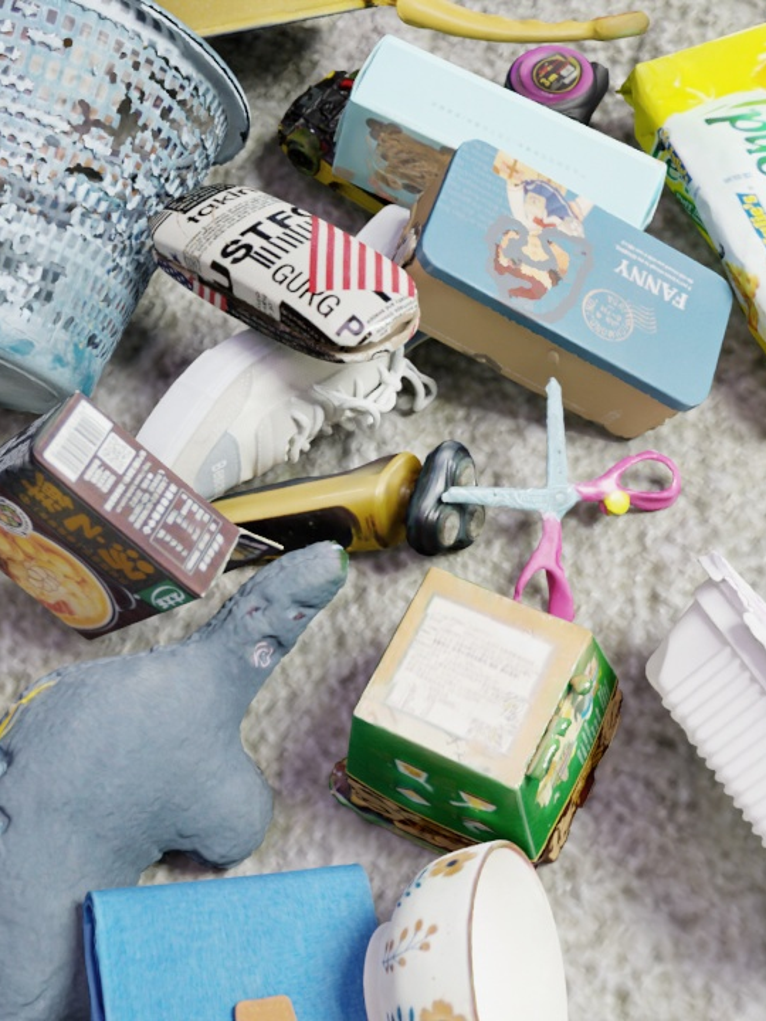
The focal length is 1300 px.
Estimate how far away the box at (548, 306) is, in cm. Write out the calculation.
Endpoints: (411, 215), (712, 383)
Real size: about 17.9 cm
Size in pixels = sqrt((712 - 411)^2 + (383 - 215)^2) = 345 px
Distance = focal length * real size / size in pixels = 1300 * 17.9 / 345 = 67.4 cm
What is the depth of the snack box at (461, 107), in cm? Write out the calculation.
Endpoints: (350, 94), (648, 226)
Real size: about 18.0 cm
Size in pixels = sqrt((648 - 350)^2 + (226 - 94)^2) = 326 px
Distance = focal length * real size / size in pixels = 1300 * 18.0 / 326 = 71.8 cm
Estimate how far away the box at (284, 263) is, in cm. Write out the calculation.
Endpoints: (152, 223), (419, 322)
Real size: about 14.3 cm
Size in pixels = sqrt((419 - 152)^2 + (322 - 223)^2) = 285 px
Distance = focal length * real size / size in pixels = 1300 * 14.3 / 285 = 65.2 cm
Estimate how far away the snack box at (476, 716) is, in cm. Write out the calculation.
Endpoints: (526, 605), (428, 845)
Real size: about 11.8 cm
Size in pixels = sqrt((526 - 428)^2 + (845 - 605)^2) = 259 px
Distance = focal length * real size / size in pixels = 1300 * 11.8 / 259 = 59.2 cm
